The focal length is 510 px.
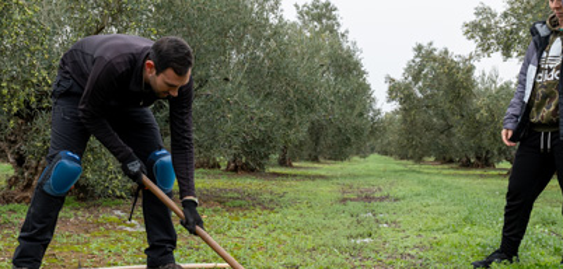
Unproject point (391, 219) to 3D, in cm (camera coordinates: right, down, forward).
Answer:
(210, 163, 990)

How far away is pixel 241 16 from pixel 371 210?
6234 mm

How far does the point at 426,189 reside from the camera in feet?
54.2

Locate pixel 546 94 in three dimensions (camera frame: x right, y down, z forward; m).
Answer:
(2.48, -0.37, 4.90)

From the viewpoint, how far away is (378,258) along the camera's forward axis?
20.2 feet

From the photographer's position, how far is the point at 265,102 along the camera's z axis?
14113 millimetres

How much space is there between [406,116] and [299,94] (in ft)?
83.1

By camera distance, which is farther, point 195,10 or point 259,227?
point 195,10

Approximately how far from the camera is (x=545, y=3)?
1693cm

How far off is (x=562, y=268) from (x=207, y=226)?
5653mm

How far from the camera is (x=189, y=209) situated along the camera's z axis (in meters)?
4.15

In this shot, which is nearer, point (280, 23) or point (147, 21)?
point (147, 21)

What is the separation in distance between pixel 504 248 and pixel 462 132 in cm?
3273

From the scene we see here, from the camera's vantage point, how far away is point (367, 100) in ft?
109

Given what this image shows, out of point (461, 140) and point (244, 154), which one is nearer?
point (244, 154)

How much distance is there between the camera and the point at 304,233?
8246 mm

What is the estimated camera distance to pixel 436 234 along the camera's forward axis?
774cm

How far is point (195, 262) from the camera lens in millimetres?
5469

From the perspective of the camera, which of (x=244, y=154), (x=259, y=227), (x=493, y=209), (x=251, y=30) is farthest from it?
(x=244, y=154)

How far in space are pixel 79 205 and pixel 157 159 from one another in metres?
7.22

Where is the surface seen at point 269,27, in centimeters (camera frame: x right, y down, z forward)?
(-37, -320, 1527)

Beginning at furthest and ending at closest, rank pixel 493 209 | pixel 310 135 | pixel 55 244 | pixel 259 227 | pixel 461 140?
pixel 461 140, pixel 310 135, pixel 493 209, pixel 259 227, pixel 55 244

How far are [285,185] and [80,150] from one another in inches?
620
